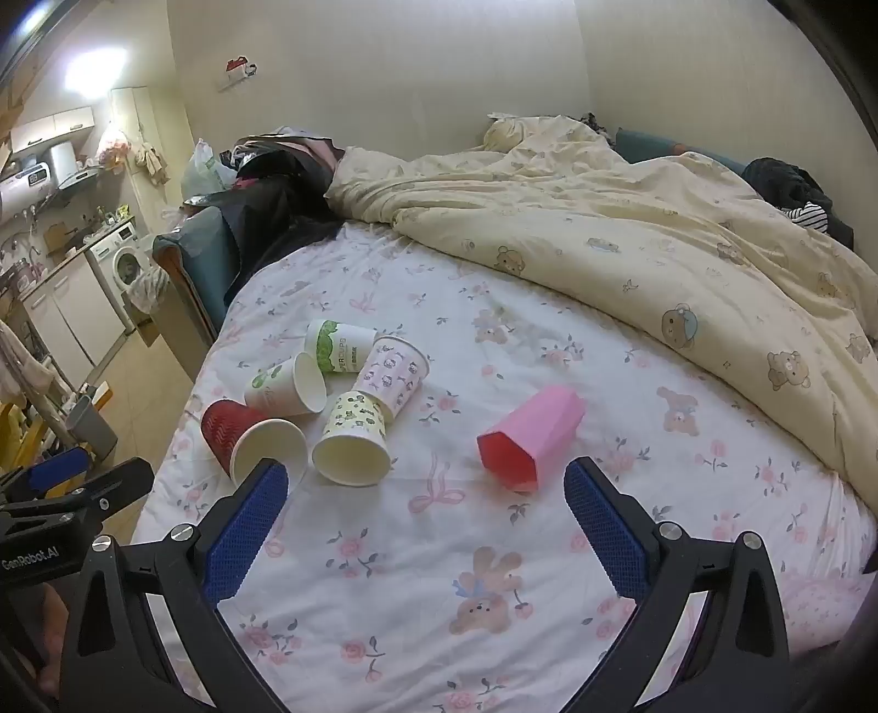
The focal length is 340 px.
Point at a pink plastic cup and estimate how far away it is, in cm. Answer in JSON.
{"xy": [529, 437], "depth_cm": 25.2}
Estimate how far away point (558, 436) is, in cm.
26.4
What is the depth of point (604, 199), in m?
0.609
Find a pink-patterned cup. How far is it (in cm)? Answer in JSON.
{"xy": [392, 369], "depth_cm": 33.8}
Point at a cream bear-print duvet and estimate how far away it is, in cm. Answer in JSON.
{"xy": [631, 236], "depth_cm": 46.2}
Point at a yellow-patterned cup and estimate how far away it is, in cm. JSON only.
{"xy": [353, 437], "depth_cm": 26.9}
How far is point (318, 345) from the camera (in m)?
0.389
